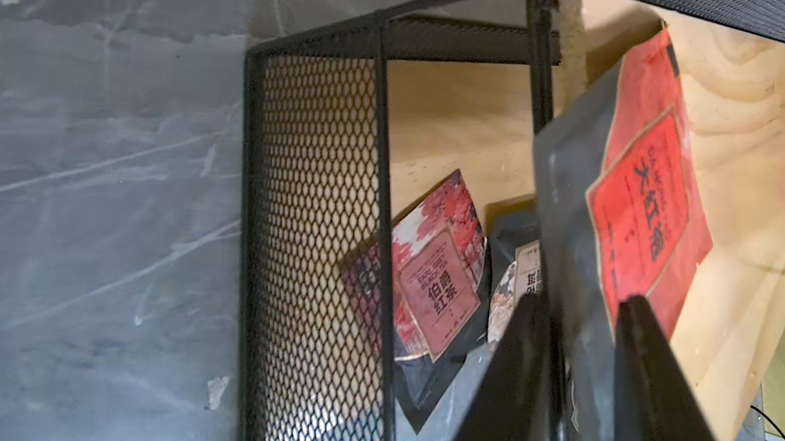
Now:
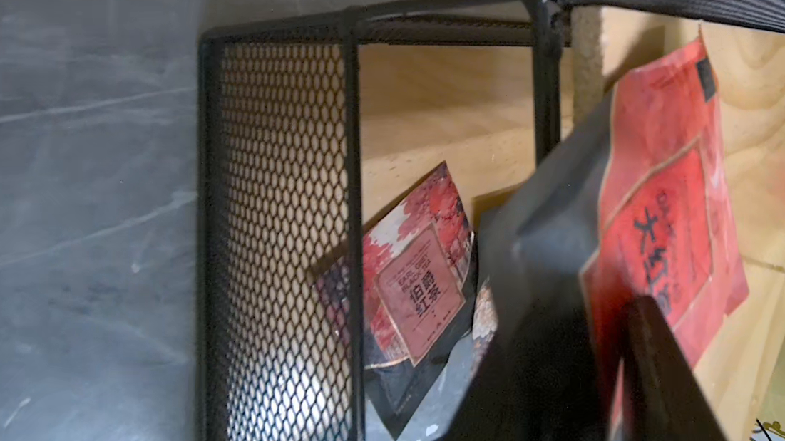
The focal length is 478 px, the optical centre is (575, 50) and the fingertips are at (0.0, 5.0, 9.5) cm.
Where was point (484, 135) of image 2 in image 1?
[494, 146]
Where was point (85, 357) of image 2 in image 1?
[91, 410]
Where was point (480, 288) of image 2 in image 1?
[494, 291]
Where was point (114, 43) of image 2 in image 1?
[110, 107]
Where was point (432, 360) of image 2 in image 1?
[450, 359]
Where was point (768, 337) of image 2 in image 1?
[766, 319]
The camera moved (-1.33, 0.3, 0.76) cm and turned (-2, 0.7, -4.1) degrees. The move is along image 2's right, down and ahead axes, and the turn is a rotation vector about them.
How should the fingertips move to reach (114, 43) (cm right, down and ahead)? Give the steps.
Match in image 1: (110, 107)
Lens distortion: small
Without the rotation = (110, 107) rotated by (2, -0.7, 4.1) degrees = (97, 57)
Parallax in x = 97 − 114 = -17 px
Pixels from centre = 97 − 575 = -478 px
Depth = (focal length × move right − pixels from centre × move ahead) ÷ parallax = (478 × (-1.33) − (-478) × 0.76) ÷ (-17) = (-635.74 − (-363.28)) ÷ (-17) = -272.46 ÷ (-17) = 16.0 cm
Right of the camera = (x − centre x) × depth ÷ focal length = (114 − 575) × 16.0 ÷ 478 = -15.4 cm
Down from the camera = (y − centre y) × depth ÷ focal length = (43 − 50) × 16.0 ÷ 478 = -0.2 cm
From the fingertips = (right, down, depth) − fingertips = (-15.4, -0.2, 16.0) − (0.0, 5.0, 9.5) = (-15.4, -5.2, 6.5) cm
Between the fingers? no
